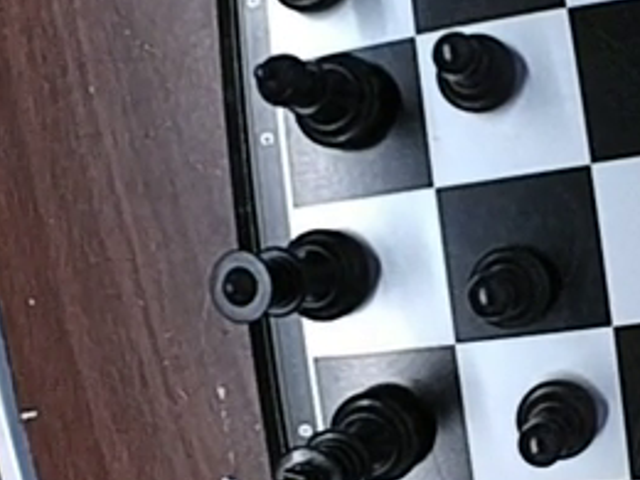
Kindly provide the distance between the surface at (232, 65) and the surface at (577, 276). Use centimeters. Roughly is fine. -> approx. 9 centimeters
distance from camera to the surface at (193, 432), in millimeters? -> approx. 210 millimeters
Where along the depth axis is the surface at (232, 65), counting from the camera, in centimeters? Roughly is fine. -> approx. 18 centimeters
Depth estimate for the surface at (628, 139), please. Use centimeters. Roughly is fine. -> approx. 15 centimeters
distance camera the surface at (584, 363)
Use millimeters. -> approx. 154 millimeters
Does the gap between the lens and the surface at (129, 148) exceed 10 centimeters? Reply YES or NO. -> YES
